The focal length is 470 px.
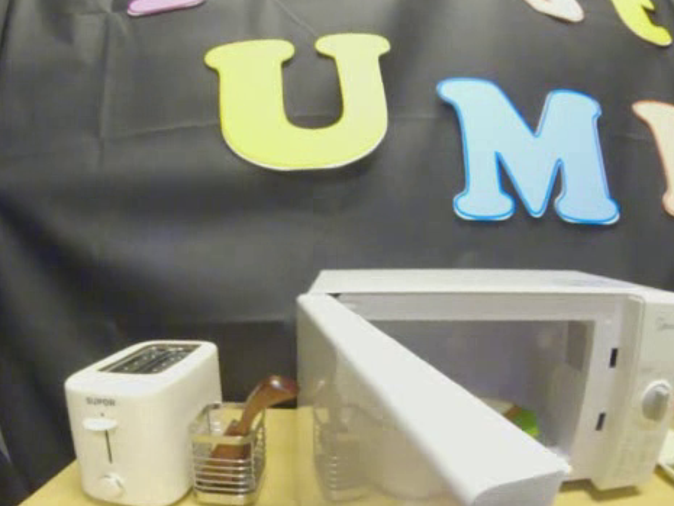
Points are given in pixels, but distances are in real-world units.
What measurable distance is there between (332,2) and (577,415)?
0.95 meters

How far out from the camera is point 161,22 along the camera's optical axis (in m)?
0.85

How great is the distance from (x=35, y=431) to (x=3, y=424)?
0.08 m

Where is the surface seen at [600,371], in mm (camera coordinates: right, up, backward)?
(296, -125, -435)

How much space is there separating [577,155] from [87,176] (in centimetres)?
95.3

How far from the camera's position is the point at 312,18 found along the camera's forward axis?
873mm

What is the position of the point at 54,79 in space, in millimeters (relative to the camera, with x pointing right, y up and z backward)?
(-550, 451, -787)

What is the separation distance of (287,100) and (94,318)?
1.938 ft

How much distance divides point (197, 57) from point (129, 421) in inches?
30.86

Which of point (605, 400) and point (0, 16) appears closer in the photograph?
point (605, 400)

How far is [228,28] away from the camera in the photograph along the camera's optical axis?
33.86 inches

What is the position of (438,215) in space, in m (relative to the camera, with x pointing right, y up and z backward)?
(0.184, 0.081, -0.826)

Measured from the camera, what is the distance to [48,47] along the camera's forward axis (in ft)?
2.63

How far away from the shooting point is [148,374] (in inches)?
17.96

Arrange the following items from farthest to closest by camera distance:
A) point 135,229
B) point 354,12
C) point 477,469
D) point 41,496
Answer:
point 354,12 → point 135,229 → point 41,496 → point 477,469

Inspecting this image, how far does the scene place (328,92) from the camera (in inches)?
33.16

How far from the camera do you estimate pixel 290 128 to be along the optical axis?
81.4cm

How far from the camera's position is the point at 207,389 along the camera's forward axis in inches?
21.82

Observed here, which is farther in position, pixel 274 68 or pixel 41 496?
pixel 274 68

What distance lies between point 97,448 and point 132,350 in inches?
7.35

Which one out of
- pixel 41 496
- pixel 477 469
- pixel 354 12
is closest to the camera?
pixel 477 469

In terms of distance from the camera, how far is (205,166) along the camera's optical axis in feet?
2.59

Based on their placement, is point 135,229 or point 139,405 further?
point 135,229
